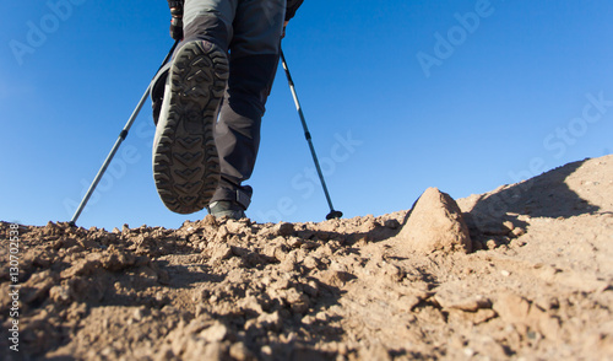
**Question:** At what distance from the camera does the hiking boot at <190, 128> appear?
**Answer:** The hiking boot at <190, 128> sits about 81.8 cm away.

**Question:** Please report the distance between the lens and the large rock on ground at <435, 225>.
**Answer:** Looks like 74.7 cm.

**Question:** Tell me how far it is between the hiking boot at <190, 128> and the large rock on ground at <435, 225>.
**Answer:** The distance is about 47.3 cm.

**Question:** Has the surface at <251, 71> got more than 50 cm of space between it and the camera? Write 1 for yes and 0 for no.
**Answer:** 1

